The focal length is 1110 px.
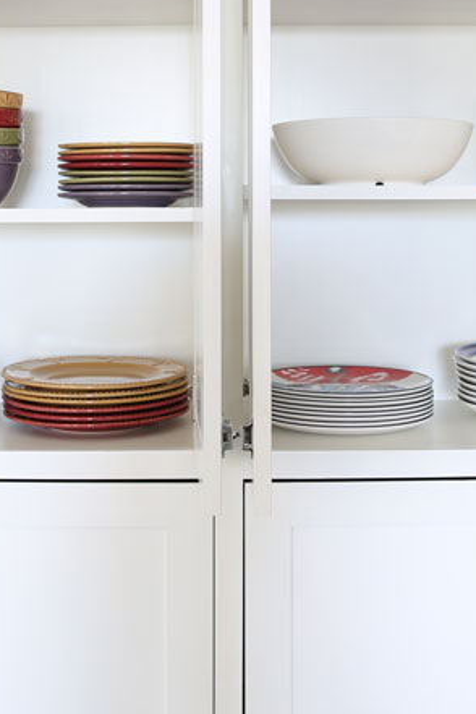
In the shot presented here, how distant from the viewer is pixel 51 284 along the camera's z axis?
1.84 metres

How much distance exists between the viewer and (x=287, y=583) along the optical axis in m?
1.50

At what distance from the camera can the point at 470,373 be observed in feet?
5.38

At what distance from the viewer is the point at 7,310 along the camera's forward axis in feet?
6.05

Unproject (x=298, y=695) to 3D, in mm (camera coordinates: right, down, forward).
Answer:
(79, 438, 1520)

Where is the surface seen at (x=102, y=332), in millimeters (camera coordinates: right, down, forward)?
(-225, -42, 1855)

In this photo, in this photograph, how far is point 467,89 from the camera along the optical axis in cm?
181

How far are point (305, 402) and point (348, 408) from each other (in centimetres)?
6

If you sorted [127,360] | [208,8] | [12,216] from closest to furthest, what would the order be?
[208,8] < [12,216] < [127,360]

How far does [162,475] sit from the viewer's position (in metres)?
1.48

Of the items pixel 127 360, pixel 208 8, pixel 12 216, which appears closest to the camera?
pixel 208 8

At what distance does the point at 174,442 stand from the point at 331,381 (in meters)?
0.26

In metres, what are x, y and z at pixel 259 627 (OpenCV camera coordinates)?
(0.03, 0.35, 1.50)

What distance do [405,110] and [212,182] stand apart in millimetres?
791

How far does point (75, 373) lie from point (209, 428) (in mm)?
594

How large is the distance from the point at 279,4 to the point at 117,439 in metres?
0.68

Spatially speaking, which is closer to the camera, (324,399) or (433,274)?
(324,399)

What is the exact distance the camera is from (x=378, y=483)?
150 centimetres

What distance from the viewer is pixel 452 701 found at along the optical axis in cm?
154

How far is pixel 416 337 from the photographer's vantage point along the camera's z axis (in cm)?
187

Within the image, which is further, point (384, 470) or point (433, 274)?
point (433, 274)

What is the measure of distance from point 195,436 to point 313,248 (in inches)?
19.9

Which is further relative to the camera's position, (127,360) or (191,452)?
(127,360)
